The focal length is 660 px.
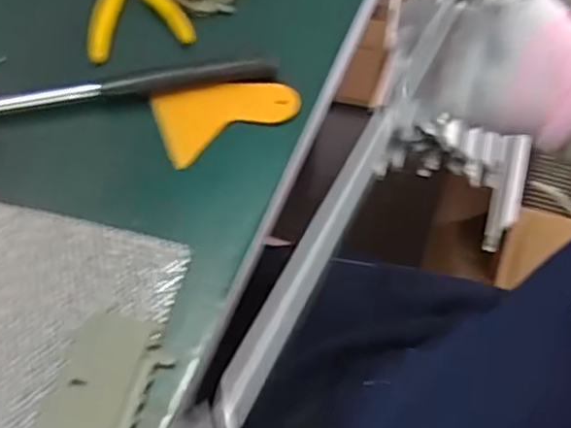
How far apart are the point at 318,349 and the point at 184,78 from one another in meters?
0.221

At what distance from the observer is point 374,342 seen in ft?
1.507

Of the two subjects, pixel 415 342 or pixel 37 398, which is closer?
pixel 37 398

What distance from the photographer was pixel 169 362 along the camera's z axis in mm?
390

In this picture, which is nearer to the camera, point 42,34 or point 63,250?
point 63,250

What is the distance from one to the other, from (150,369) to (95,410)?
3.6 cm

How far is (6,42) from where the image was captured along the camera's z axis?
26.77 inches

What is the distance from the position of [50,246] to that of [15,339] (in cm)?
6.3

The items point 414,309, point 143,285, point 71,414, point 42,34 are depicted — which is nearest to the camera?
point 71,414

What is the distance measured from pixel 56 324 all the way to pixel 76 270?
0.037 meters

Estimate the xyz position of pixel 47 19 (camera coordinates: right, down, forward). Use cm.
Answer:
(-24.1, -19.6, 67.7)

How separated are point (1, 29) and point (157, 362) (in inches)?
17.53

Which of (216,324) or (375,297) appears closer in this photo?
(216,324)

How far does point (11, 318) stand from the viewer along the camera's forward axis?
411 mm

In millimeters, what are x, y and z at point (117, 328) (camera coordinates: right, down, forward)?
(-99, 68, 399)

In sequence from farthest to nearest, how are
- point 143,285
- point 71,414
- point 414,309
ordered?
point 414,309
point 143,285
point 71,414

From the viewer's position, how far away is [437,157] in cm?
66.8

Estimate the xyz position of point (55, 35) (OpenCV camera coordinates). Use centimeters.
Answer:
(-23.5, -18.3, 68.7)

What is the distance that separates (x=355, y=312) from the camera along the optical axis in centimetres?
48.6

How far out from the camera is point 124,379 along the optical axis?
0.383 metres

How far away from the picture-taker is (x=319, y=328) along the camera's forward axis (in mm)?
481

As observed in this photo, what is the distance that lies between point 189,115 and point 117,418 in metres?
0.222

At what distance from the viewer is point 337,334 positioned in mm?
475
